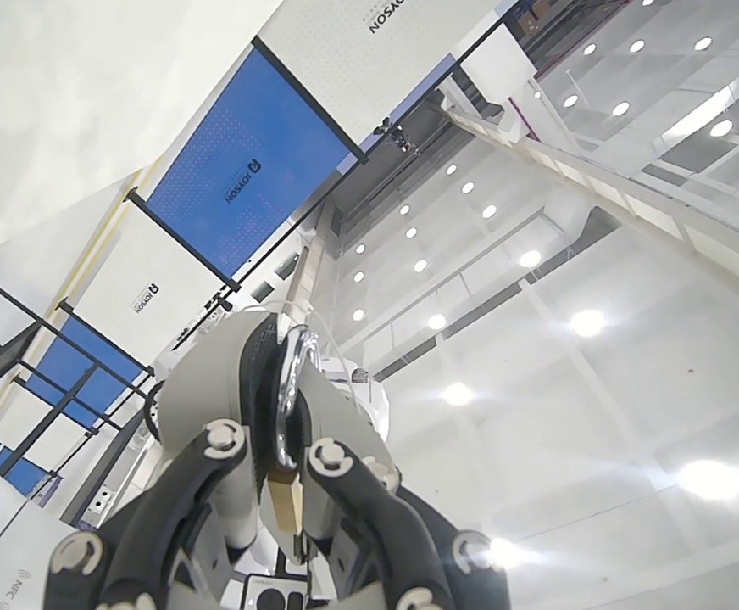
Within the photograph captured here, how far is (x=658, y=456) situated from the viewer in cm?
734.1

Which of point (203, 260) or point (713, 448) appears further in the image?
point (713, 448)

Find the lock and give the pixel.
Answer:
(284, 434)

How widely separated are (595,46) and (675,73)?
2.334 meters

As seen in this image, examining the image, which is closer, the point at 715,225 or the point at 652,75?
the point at 715,225

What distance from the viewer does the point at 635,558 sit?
21.832ft

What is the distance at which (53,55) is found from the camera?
19.6 centimetres

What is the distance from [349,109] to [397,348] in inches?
317.55

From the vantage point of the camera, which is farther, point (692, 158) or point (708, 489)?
point (692, 158)

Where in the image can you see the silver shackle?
(291,383)

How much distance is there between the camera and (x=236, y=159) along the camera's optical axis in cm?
315.9

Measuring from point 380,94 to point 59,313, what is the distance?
3801 mm

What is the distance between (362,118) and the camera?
3.039 metres

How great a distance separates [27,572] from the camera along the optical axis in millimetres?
308

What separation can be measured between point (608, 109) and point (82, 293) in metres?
11.748

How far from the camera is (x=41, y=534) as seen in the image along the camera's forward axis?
35.0 centimetres

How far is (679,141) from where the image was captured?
9.512 metres

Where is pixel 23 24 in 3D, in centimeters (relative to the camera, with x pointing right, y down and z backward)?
(-15.1, -12.8, -16.0)

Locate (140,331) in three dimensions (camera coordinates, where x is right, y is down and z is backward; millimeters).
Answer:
(-2501, 259, -4093)
